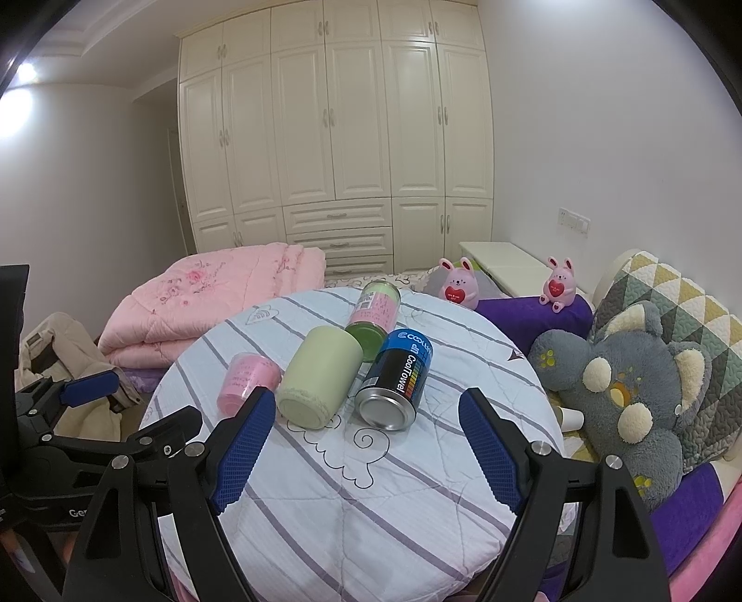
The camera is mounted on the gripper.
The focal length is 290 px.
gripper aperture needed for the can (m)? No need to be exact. 0.06 m
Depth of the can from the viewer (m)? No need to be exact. 0.27 m
